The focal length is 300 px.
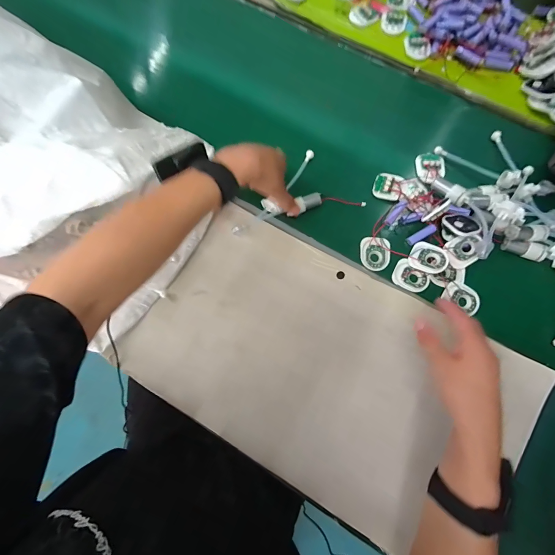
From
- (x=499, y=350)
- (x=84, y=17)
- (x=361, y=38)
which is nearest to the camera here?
(x=499, y=350)

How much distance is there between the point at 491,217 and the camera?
0.487 meters

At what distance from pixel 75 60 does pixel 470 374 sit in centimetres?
67.9

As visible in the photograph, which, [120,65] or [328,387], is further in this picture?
[120,65]

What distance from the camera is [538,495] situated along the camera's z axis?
41.8cm

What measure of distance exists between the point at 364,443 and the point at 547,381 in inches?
11.11

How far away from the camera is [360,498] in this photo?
43.5 cm

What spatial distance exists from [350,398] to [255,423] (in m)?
0.158

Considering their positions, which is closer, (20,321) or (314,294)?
(20,321)

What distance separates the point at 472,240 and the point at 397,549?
45.7 cm

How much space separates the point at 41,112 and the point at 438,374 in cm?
59.1

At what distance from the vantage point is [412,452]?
0.426 m

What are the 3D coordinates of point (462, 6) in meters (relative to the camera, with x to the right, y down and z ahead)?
(0.369, -0.538, 0.596)

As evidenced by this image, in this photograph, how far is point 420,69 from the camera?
1.940 ft

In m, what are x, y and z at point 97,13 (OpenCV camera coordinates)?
(-0.638, -0.939, 1.065)

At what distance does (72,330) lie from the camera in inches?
9.83

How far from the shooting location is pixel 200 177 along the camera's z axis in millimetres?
321

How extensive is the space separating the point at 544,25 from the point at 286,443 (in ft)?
3.094

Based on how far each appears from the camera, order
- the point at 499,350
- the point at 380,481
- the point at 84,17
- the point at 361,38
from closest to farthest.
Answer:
the point at 380,481
the point at 499,350
the point at 361,38
the point at 84,17

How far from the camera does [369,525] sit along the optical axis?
0.418 m

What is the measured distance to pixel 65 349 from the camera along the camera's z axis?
0.787ft

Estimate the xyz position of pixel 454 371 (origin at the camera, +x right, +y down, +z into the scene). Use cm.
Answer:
(19.2, 10.2, 32.5)

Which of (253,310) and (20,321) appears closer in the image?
(20,321)
